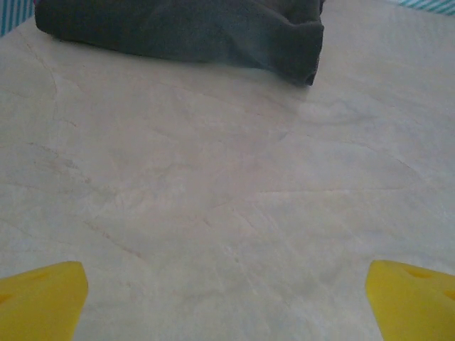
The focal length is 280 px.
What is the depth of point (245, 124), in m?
0.211
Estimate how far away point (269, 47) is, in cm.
22.1
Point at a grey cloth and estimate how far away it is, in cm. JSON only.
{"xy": [274, 35], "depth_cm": 21.4}
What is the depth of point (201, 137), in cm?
19.9
